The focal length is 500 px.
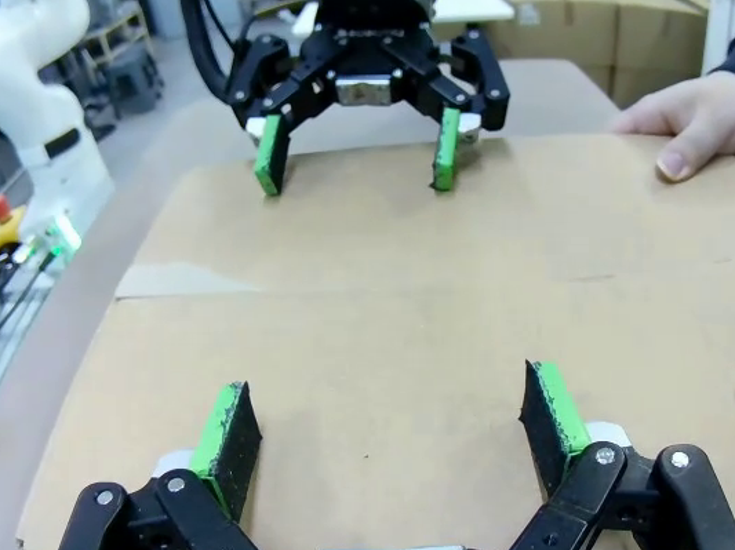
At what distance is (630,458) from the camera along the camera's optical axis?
0.310 ft

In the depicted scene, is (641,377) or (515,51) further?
(515,51)

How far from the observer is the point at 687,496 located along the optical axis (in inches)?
2.90

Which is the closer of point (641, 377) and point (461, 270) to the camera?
point (641, 377)

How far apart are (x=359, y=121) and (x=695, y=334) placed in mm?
489

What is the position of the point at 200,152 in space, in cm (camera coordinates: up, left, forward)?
(14.9, 20.3, 57.6)

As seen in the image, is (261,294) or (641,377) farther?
(261,294)

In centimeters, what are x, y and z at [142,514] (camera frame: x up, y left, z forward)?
(-5.4, 5.0, 9.6)

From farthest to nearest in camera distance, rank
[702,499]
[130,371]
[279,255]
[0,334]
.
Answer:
[0,334]
[279,255]
[130,371]
[702,499]

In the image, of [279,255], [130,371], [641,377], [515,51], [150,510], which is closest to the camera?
[150,510]

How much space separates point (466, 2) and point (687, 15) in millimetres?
1754

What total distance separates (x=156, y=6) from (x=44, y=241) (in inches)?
199.45

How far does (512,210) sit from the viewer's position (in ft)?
0.706

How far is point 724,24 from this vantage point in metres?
1.836

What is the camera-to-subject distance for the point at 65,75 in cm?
272.1

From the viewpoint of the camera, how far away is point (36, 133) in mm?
523

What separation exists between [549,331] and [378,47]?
197 mm

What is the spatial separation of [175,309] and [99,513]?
0.113 metres

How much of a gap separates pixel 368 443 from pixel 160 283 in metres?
0.121

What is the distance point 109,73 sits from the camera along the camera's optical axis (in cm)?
295.2

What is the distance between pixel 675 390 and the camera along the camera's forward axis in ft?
0.445

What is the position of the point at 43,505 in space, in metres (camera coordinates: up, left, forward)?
(-0.075, 0.106, 0.127)

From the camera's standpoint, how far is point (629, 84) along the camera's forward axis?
231.6cm
